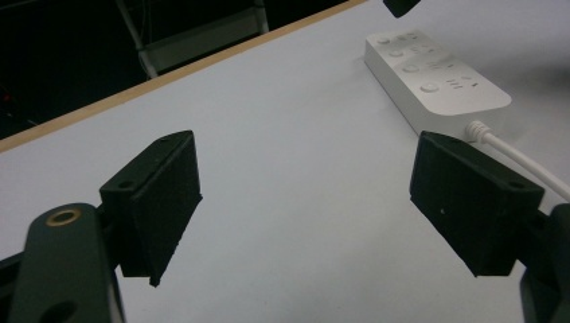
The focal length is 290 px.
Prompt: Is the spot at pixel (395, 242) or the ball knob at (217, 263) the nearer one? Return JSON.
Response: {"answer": null}

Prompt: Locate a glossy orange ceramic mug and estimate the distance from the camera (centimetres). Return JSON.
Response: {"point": null, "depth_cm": null}

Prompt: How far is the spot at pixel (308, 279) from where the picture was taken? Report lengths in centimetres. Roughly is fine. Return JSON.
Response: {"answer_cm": 17}

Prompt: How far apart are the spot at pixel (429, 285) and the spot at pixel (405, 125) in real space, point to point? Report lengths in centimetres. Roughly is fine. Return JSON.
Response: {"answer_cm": 16}

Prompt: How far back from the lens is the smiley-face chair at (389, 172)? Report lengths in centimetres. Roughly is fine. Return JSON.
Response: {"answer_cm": null}

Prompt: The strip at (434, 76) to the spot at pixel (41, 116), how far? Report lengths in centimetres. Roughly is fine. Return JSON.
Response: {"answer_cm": 180}

